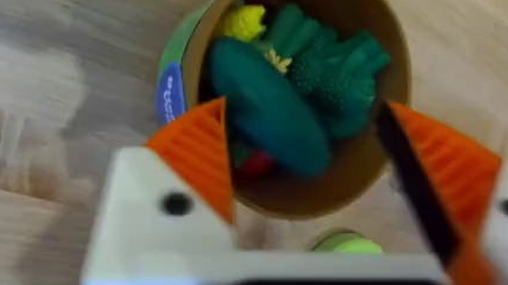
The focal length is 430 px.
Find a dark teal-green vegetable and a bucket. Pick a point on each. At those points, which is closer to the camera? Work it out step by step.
Dark teal-green vegetable: at (266, 108), depth ≈ 20.7 cm
Bucket: at (378, 14), depth ≈ 24.3 cm
Compare the depths: 20.7 < 24.3
Closer: dark teal-green vegetable
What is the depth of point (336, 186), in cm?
25.0
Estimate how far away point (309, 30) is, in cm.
24.6
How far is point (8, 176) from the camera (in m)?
0.258
